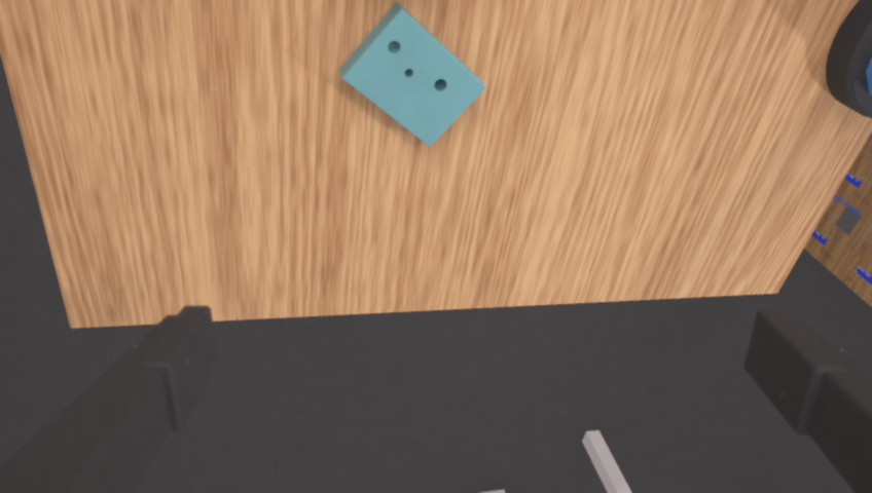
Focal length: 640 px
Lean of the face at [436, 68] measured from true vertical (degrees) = 90
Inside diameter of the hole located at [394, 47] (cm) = 0.6
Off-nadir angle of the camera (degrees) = 39
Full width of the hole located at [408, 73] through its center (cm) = 0.4
